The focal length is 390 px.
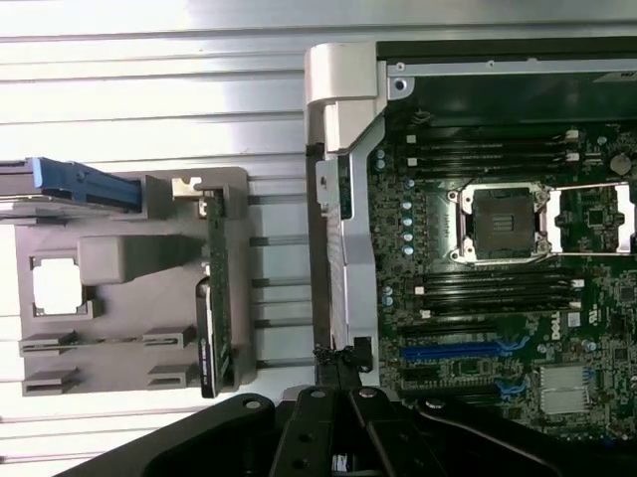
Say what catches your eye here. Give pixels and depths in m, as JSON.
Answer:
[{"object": "slatted silver metal desk", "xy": [150, 99], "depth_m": 0.370}, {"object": "gpu", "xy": [216, 288], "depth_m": 0.306}, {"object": "small square silver processor chip", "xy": [56, 286], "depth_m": 0.350}, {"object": "green motherboard", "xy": [498, 299], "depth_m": 0.364}]

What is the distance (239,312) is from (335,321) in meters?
0.112

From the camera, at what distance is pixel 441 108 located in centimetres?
30.0

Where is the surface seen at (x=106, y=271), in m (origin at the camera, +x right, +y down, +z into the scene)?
(-0.125, 0.017, 0.229)

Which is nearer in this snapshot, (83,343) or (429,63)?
(429,63)

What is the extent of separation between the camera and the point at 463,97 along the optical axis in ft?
0.879

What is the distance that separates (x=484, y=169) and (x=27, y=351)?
1.454 ft

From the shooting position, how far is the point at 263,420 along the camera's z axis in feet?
0.316

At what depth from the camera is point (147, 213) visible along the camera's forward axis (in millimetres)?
331

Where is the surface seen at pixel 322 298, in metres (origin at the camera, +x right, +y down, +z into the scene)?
(0.005, 0.052, 0.365)

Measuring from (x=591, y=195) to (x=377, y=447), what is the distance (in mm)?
387

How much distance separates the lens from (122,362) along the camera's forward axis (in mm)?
369

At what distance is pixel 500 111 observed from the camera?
0.321 m

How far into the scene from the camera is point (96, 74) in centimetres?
36.8

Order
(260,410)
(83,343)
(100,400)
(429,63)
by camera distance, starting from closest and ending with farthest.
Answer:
(260,410) → (429,63) → (83,343) → (100,400)

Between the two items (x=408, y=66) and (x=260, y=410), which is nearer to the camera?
(x=260, y=410)

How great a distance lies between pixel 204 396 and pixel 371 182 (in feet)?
0.754

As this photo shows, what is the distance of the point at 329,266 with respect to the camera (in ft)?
1.112
